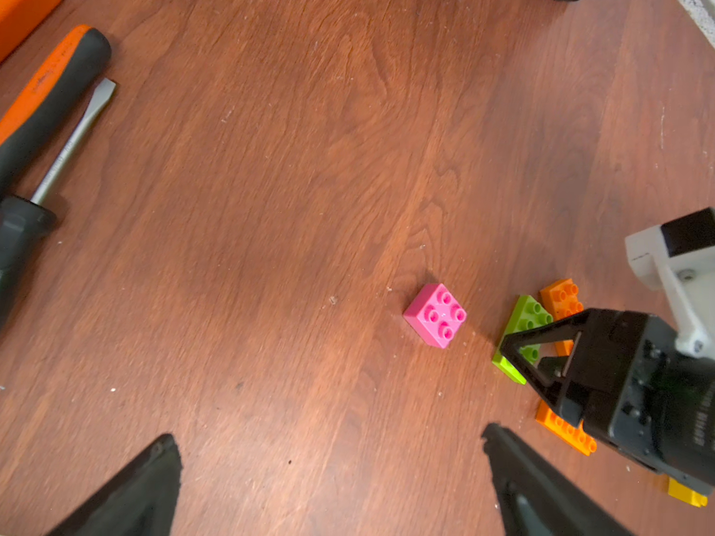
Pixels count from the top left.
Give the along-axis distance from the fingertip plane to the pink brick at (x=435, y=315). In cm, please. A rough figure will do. The pink brick at (x=435, y=315): 12 centimetres.
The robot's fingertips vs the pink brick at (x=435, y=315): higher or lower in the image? In the image, the robot's fingertips appear lower than the pink brick at (x=435, y=315).
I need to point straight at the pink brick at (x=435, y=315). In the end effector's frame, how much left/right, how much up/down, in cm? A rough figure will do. It's 7 centimetres right and 5 centimetres down in the gripper's frame.
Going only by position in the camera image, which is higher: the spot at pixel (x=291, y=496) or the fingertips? In the camera image, the fingertips appear higher than the spot at pixel (x=291, y=496).
